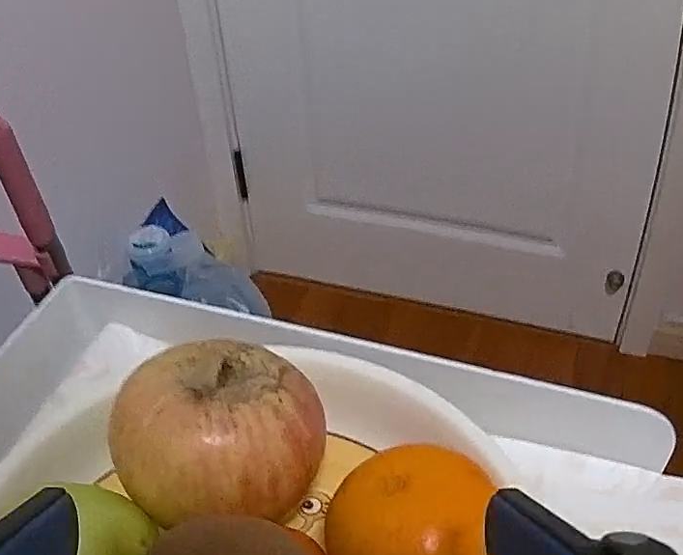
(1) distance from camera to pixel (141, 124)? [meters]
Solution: Around 1.144 m
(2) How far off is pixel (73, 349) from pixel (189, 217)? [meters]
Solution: Around 1.065 m
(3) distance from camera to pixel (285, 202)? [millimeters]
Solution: Around 1396 mm
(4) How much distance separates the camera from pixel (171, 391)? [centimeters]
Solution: Around 21.9 cm
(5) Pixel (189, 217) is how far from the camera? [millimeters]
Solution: Around 1354 mm
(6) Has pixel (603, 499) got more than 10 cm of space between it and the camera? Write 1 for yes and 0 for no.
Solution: 1
